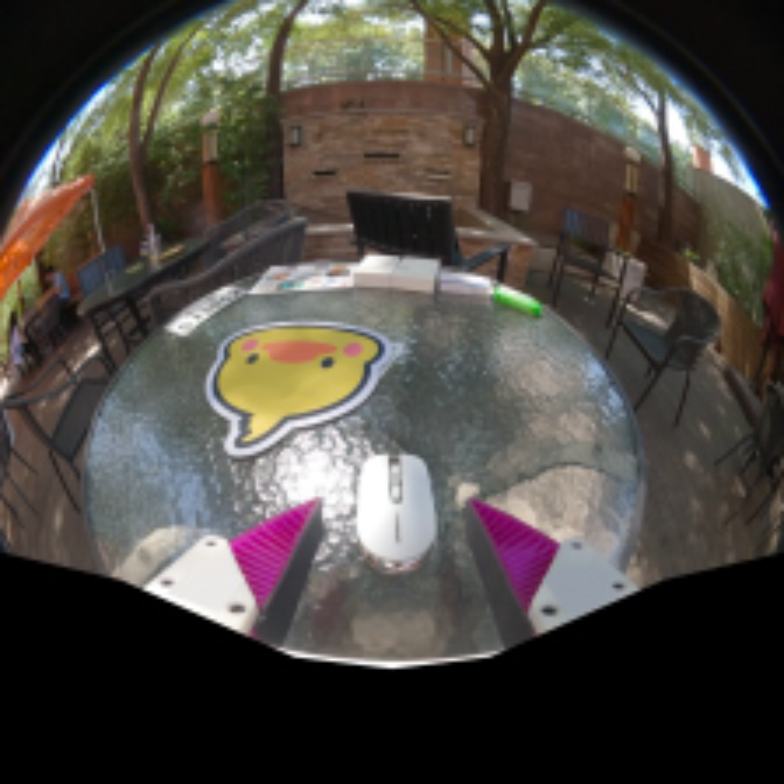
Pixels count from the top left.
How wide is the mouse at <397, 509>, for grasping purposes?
About 5.3 cm.
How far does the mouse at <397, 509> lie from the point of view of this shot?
About 20.8 cm.
